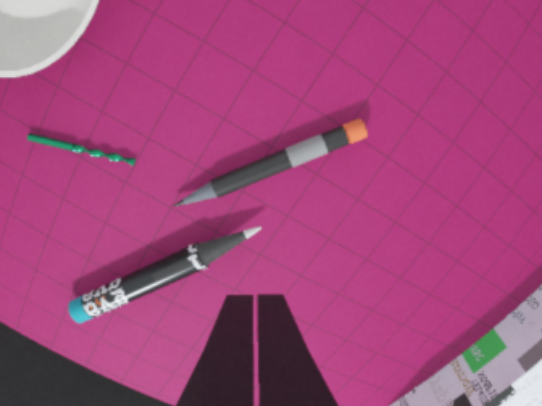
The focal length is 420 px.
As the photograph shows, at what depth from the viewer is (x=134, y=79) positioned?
0.199 metres

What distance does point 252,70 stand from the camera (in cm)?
20.2

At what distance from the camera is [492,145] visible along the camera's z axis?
0.226 meters

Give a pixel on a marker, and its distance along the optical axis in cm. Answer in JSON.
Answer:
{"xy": [154, 276], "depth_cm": 22.8}

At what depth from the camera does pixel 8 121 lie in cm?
20.1

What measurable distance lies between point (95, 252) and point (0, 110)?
0.329ft

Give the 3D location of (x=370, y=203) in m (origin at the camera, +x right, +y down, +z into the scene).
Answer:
(0.056, 0.001, 0.235)

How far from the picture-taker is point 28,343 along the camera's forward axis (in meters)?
0.575

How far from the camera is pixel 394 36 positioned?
199mm

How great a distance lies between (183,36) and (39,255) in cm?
15.9

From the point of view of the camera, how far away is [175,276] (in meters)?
0.228

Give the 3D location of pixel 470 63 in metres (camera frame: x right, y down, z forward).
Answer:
(0.110, -0.076, 0.206)

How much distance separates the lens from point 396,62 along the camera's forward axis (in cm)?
20.4

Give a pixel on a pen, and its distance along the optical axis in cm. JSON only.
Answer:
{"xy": [279, 161], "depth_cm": 21.1}
